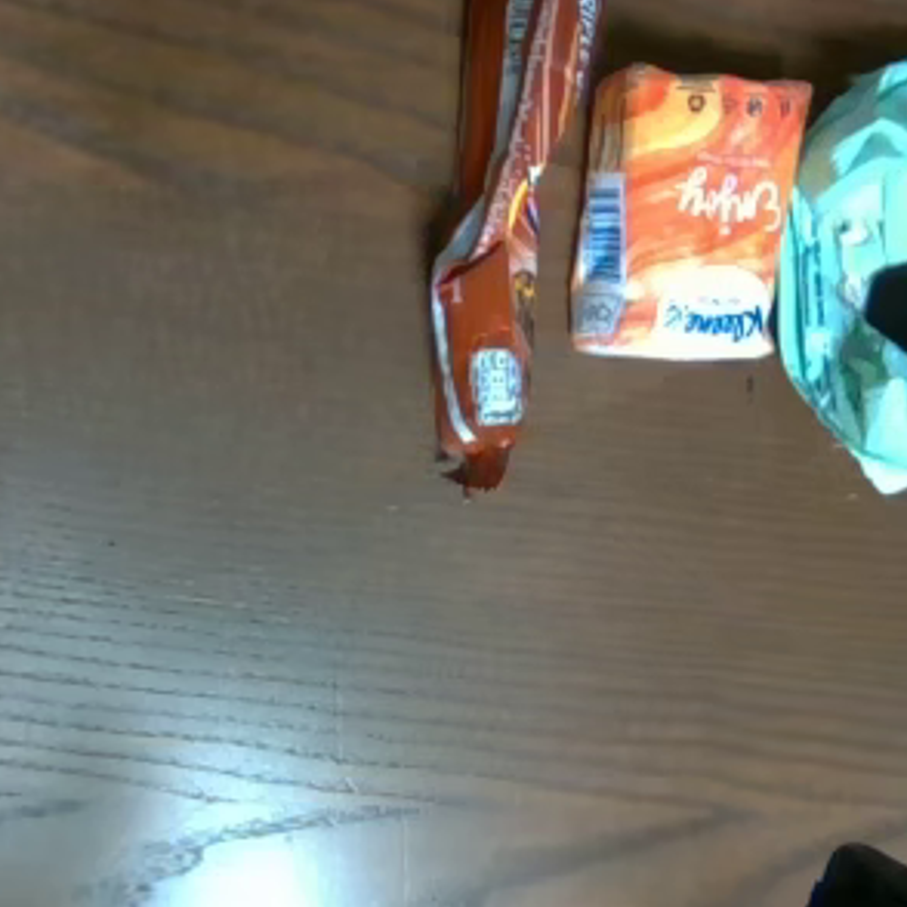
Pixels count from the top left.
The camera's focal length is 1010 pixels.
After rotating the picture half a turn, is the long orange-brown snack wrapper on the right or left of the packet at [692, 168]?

right

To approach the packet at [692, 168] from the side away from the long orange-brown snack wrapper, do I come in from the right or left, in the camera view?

right

